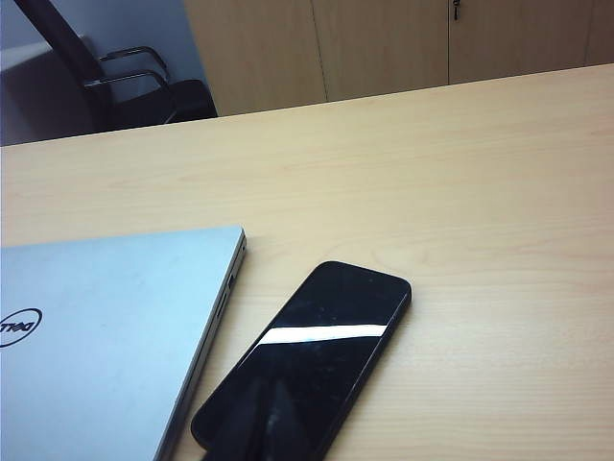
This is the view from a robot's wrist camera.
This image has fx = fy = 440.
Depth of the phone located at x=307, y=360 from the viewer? 27.6 centimetres
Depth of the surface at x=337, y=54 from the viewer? 176.9 centimetres
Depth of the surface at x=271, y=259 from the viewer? 39.1 centimetres
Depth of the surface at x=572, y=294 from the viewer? 29.8 centimetres
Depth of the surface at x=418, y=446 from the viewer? 23.3 centimetres
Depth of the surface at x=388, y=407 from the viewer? 25.4 centimetres
